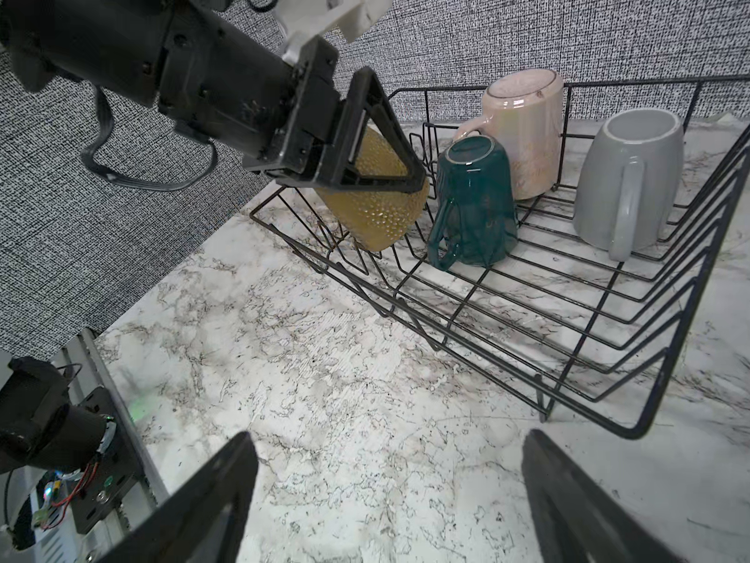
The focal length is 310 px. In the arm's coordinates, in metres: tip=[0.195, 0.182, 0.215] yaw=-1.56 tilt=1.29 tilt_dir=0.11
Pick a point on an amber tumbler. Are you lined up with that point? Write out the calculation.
Amber tumbler: at (378, 215)
Going straight down, the gripper lands at: (473, 547)
Gap right in the picture: about -0.013 m
Gap up in the picture: about 0.156 m
Picture right, in the arm's axes = (cos(yaw), sin(yaw)) = (cos(-1.56), sin(-1.56)) = (0.011, -1.000)
Picture up, in the arm's axes = (-sin(yaw), cos(yaw)) = (1.000, 0.011)
Move = gap right * picture right + gap up * picture up = -0.013 * (0.011, -1.000) + 0.156 * (1.000, 0.011) = (0.156, 0.015) m
Target = tip + move = (0.195, 0.182) + (0.156, 0.015) = (0.351, 0.197) m
Length of the move = sqrt(0.156^2 + 0.015^2) = 0.157 m
Lined up (within 0.02 m)? 0.157 >= 0.02, so no
